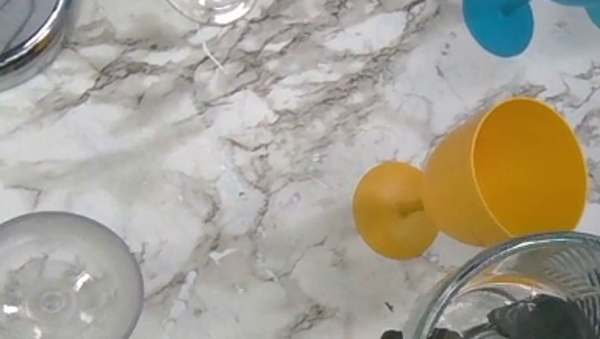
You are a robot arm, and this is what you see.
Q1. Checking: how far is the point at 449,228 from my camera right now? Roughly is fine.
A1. 40 cm

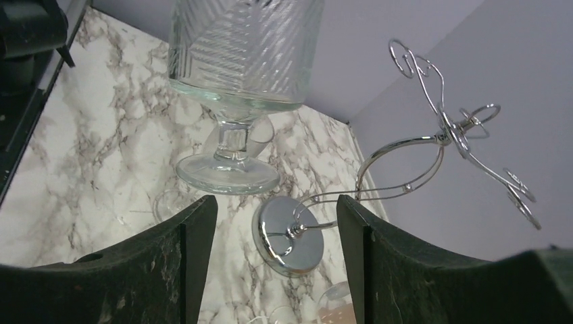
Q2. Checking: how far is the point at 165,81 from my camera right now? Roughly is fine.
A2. 55 cm

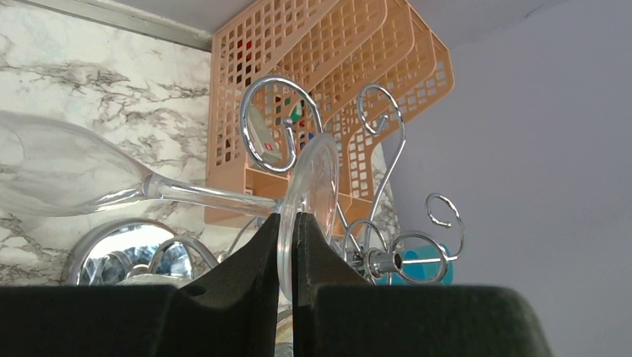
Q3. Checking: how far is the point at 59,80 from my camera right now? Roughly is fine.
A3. 40 cm

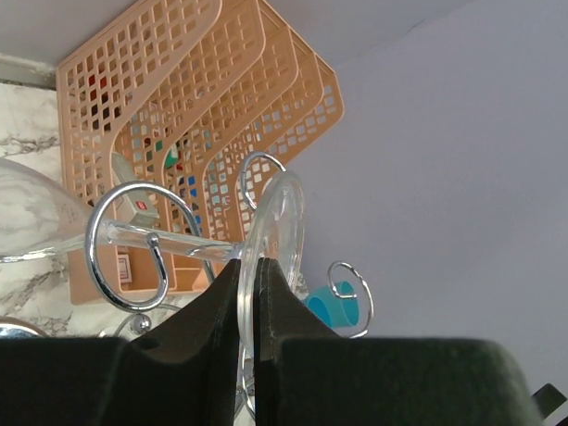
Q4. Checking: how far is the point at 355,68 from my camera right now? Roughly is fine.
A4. 91 cm

